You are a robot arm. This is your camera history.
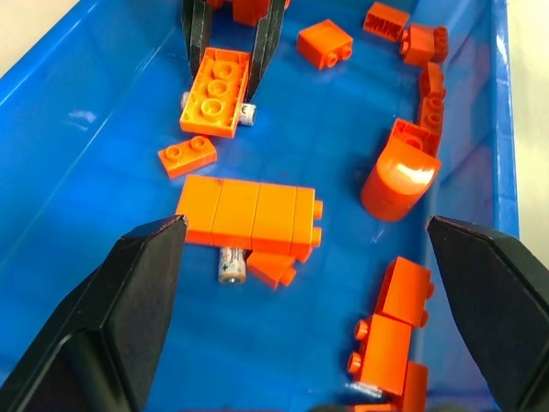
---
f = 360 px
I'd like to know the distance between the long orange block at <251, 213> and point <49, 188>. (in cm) Around 11.1 cm, point to point.
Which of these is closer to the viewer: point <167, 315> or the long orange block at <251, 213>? Pretty sure it's point <167, 315>.
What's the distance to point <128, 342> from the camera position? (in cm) It's roughly 6.4 cm from the lens.
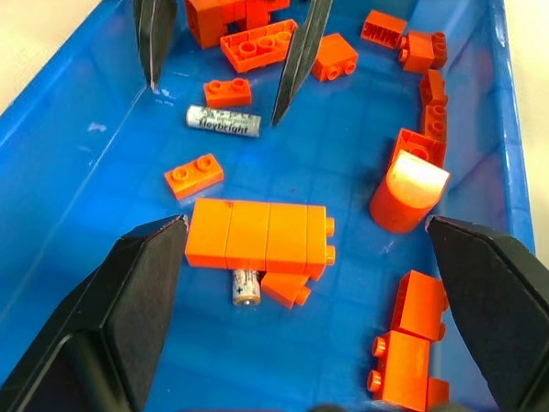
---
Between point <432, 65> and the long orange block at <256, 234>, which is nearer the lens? It looks like the long orange block at <256, 234> is nearer.
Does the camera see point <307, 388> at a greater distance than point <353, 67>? No
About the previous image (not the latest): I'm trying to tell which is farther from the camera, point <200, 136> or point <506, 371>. It's point <200, 136>.
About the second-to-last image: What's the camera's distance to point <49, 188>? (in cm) About 19.0 cm.
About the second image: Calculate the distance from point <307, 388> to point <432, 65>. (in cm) Close to 24.5 cm.
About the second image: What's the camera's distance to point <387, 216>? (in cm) Approximately 19.4 cm.
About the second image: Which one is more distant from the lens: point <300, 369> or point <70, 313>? The farther one is point <300, 369>.
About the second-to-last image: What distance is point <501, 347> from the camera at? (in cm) Approximately 7.0 cm.
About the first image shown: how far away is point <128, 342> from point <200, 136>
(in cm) Just about 15.7 cm.
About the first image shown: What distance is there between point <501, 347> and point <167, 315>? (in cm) The distance is about 7.1 cm.
